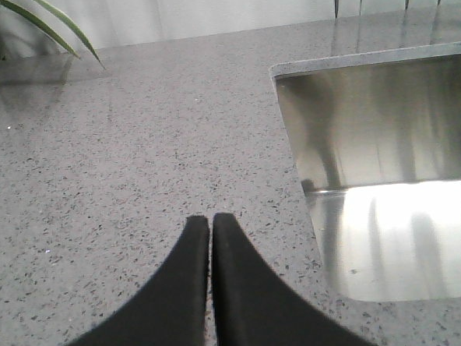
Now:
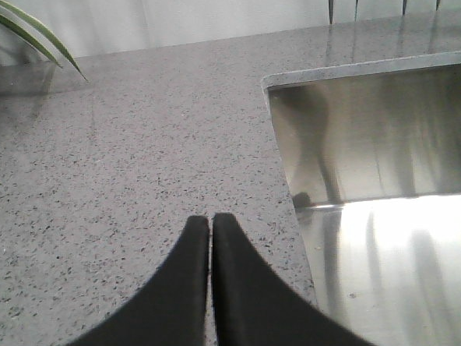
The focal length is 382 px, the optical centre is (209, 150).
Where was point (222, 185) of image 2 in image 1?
[234, 158]
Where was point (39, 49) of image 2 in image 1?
[58, 41]
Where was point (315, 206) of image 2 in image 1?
[319, 191]
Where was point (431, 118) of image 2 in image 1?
[431, 107]
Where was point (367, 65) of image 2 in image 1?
[370, 55]
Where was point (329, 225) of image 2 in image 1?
[333, 209]
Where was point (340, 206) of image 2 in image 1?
[344, 191]
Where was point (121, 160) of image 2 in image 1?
[141, 138]
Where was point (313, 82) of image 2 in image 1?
[318, 72]
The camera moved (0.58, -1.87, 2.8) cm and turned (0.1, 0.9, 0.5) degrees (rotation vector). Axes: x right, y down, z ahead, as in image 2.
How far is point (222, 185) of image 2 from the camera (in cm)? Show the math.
In image 1: (234, 158)
Lens distortion: small
With the camera's turn undone = (234, 158) rotated by (-0.1, -0.9, -0.5) degrees = (228, 158)
Disparity in y = 158 - 185 = -27 px
Pixels from centre = 158 - 150 = 8 px
Depth = (focal length × move down - pixels from centre × move ahead) / disparity = (382 × (-1.87) - 8 × 2.8) / (-27) = (-714.34 - 22.4) / (-27) = -736.74 / (-27) = 27.3 cm
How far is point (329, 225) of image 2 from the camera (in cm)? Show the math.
In image 1: (333, 209)
Lens distortion: small
With the camera's turn undone = (333, 209) rotated by (-0.1, -0.9, -0.5) degrees = (327, 208)
Disparity in y = 208 - 225 = -17 px
Pixels from centre = 208 - 150 = 58 px
Depth = (focal length × move down - pixels from centre × move ahead) / disparity = (382 × (-1.87) - 58 × 2.8) / (-17) = (-714.34 - 162.4) / (-17) = -876.74 / (-17) = 51.6 cm
